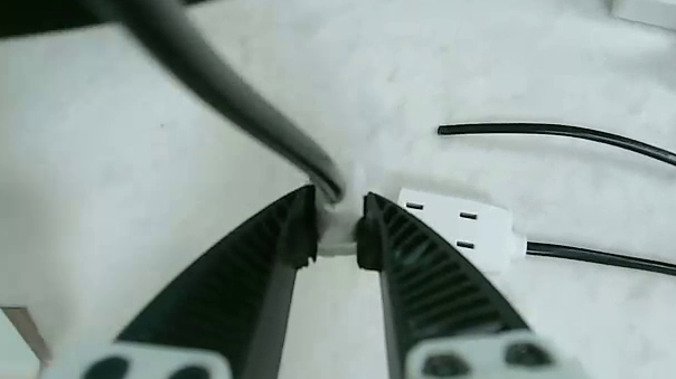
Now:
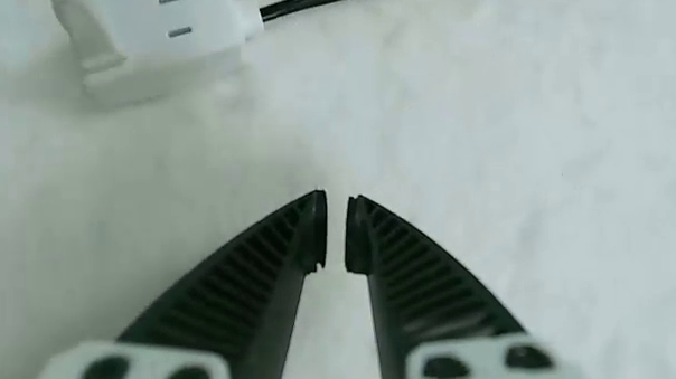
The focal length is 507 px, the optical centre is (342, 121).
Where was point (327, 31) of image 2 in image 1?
[579, 278]
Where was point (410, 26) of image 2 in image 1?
[655, 292]
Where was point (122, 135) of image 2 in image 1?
hidden
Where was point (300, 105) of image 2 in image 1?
[547, 338]
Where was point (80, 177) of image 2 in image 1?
[367, 345]
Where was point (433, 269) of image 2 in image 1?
on the gripper
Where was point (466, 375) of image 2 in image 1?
on the gripper
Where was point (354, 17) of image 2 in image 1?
[605, 271]
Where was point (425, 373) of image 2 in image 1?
on the gripper
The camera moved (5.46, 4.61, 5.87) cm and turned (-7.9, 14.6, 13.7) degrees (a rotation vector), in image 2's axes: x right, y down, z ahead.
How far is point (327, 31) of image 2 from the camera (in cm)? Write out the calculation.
Same point in image 1: (579, 278)
Lens distortion: small
With the camera's turn undone = (579, 278) rotated by (7.9, -14.6, -13.7) degrees = (451, 156)
Disparity in y = 156 − 31 = 125 px
Pixels from centre = 156 − 121 = 35 px
Depth = (focal length × move down − pixels from centre × move ahead) ÷ disparity = (507 × 4.61 − 35 × 5.87) ÷ 125 = (2337.27 − 205.45) ÷ 125 = 2131.82 ÷ 125 = 17.1 cm
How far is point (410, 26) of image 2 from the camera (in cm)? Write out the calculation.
Same point in image 1: (655, 292)
Lens distortion: small
With the camera's turn undone = (655, 292) rotated by (7.9, -14.6, -13.7) degrees = (512, 150)
Disparity in y = 150 − 26 = 124 px
Pixels from centre = 150 − 121 = 29 px
Depth = (focal length × move down − pixels from centre × move ahead) ÷ disparity = (507 × 4.61 − 29 × 5.87) ÷ 124 = (2337.27 − 170.23) ÷ 124 = 2167.04 ÷ 124 = 17.5 cm
